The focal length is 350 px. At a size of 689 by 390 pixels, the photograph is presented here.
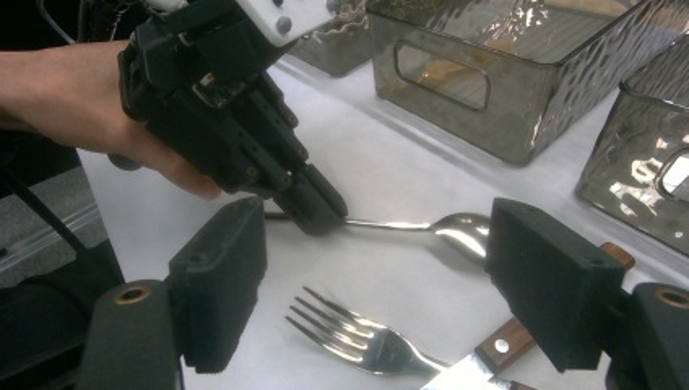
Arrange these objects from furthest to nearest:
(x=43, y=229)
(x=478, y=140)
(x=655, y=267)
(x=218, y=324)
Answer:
1. (x=43, y=229)
2. (x=478, y=140)
3. (x=655, y=267)
4. (x=218, y=324)

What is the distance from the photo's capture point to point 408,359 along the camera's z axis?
167mm

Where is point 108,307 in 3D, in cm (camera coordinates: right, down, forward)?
(-4.1, 1.9, 6.0)

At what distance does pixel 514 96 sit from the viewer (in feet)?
0.689

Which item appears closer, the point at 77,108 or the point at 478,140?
the point at 77,108

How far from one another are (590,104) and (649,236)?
0.112 meters

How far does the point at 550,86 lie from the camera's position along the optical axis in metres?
0.198

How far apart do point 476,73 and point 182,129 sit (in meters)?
0.192

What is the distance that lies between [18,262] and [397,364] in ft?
4.602

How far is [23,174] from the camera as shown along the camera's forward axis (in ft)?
3.909

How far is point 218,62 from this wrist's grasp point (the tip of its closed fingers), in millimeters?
93

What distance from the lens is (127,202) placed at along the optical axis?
0.275 m

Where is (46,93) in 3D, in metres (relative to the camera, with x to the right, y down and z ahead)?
(-0.145, -0.050, 0.171)

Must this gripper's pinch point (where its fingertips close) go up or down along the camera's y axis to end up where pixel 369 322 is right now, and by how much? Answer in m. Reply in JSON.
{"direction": "down", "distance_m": 0.060}

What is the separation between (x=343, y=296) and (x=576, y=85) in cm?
19.2

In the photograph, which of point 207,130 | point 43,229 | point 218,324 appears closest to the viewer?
point 218,324

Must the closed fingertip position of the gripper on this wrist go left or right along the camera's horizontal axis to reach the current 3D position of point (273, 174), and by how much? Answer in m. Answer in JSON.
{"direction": "left", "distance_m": 0.046}

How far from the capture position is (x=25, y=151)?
114.9 centimetres

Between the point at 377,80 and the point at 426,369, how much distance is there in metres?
0.232

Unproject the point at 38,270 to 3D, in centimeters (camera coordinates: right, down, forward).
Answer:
(-93.1, 22.9, 106.7)

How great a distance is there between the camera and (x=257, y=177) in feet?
0.595

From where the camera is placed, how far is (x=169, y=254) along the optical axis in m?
0.234

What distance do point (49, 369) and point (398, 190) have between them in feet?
0.787

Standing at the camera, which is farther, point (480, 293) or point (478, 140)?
point (478, 140)

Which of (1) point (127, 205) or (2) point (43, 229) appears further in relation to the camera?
(2) point (43, 229)

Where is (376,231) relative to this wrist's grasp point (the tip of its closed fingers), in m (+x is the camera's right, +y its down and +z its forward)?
(0.011, 0.016, 0.111)

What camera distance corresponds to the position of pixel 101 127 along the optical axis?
0.173 metres
